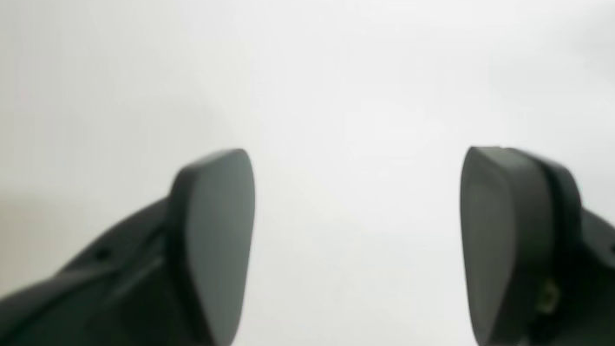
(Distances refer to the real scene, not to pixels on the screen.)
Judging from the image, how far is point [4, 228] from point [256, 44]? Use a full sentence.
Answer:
The distance of point [4, 228] from point [256, 44] is about 14.2 centimeters.
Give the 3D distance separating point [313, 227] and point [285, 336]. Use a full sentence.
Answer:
The vector from point [313, 227] to point [285, 336] has a length of 5.3 centimeters.
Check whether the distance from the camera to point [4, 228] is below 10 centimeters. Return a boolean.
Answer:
False
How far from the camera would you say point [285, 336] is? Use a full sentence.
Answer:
From where the picture was taken, point [285, 336] is about 21.9 centimeters away.
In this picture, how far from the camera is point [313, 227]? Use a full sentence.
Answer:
Point [313, 227] is at a depth of 22.8 centimeters.
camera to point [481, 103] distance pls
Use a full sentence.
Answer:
In camera coordinates, point [481, 103] has a depth of 23.8 centimeters.
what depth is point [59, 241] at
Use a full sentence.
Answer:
Along the camera's viewing axis, point [59, 241] is 22.6 centimeters out.
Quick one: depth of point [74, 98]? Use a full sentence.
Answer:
The scene depth at point [74, 98] is 23.7 centimeters.
